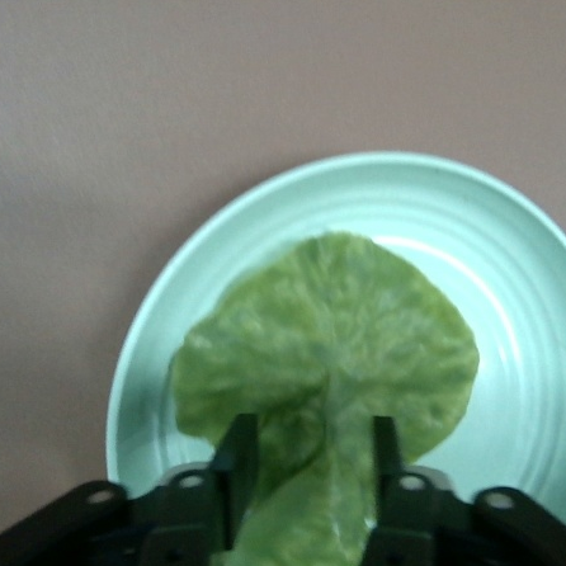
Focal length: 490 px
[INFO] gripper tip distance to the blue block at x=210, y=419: Not in view.
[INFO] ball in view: 0.
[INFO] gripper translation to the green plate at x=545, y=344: Right 9.6 cm, up 2.7 cm, forward 5.0 cm.
